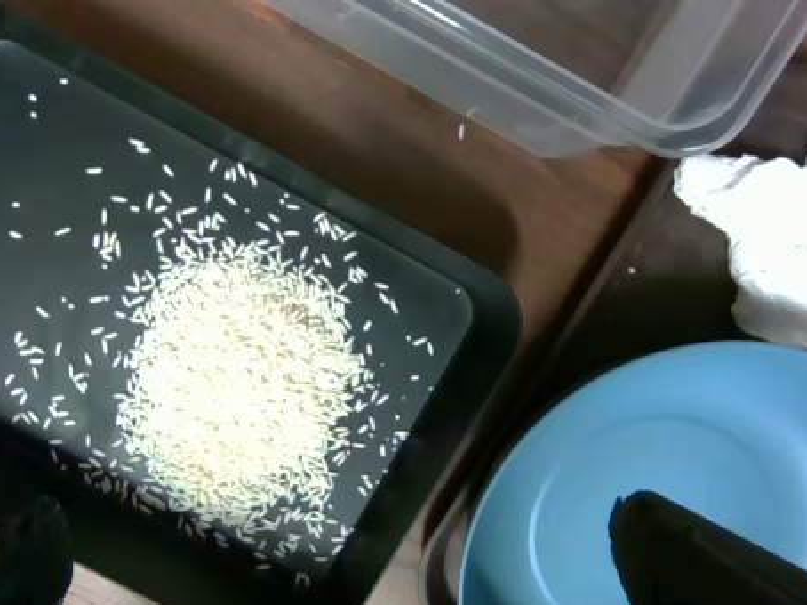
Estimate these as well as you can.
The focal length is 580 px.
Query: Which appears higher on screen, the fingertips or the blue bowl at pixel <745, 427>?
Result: The blue bowl at pixel <745, 427>
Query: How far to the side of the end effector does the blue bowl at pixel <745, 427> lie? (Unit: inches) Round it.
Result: Right 7 inches
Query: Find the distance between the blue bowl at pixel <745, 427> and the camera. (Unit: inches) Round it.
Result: 10 inches
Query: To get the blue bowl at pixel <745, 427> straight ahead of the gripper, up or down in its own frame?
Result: Down
